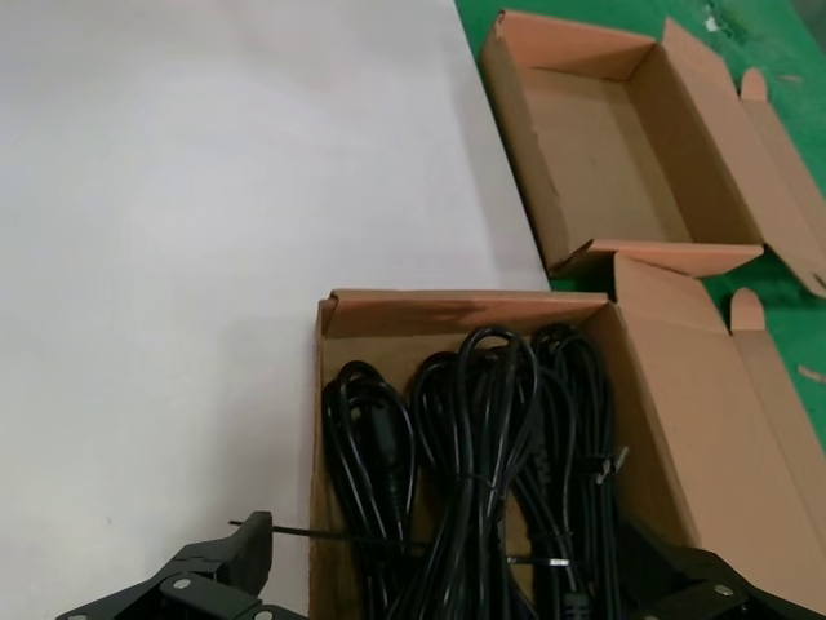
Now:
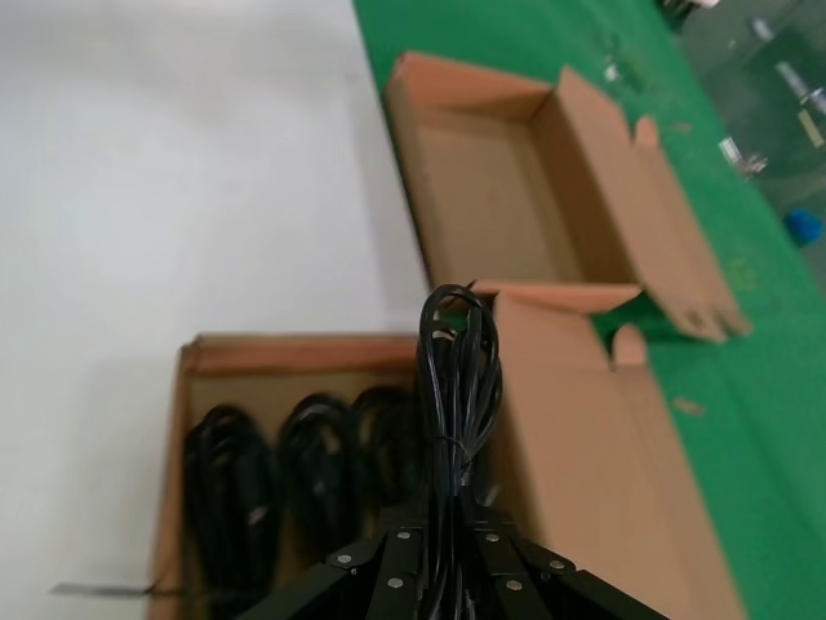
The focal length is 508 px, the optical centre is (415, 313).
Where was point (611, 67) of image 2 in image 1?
[711, 18]
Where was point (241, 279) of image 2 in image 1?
[358, 241]
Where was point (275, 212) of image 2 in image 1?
[385, 176]
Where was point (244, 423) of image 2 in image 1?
[374, 379]
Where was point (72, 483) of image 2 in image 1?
[222, 431]
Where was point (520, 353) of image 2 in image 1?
[641, 313]
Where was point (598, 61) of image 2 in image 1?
[697, 11]
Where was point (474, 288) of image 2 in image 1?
[591, 249]
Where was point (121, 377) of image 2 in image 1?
[257, 334]
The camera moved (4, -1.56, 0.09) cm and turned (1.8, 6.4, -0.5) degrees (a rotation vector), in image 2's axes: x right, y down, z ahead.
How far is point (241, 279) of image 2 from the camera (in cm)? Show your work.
Match in image 1: (358, 241)
Lens distortion: small
With the camera's turn undone = (358, 241) rotated by (-1.8, -6.4, 0.5) degrees = (300, 255)
Disparity in x = 300 - 241 = 59 px
Pixels from centre = 300 - 415 = -115 px
Depth = (focal length × move right - pixels from centre × move ahead) / disparity = (508 × 4 - (-115) × 0.09) / 59 = (2032 - (-10.35)) / 59 = 2042.35 / 59 = 34.6 cm
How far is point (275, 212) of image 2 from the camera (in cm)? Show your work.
Match in image 1: (385, 176)
Lens distortion: small
With the camera's turn undone = (385, 176) rotated by (-1.8, -6.4, 0.5) degrees = (329, 191)
Disparity in x = 329 - 275 = 54 px
Pixels from centre = 329 - 415 = -86 px
Depth = (focal length × move right - pixels from centre × move ahead) / disparity = (508 × 4 - (-86) × 0.09) / 54 = (2032 - (-7.74)) / 54 = 2039.74 / 54 = 37.8 cm
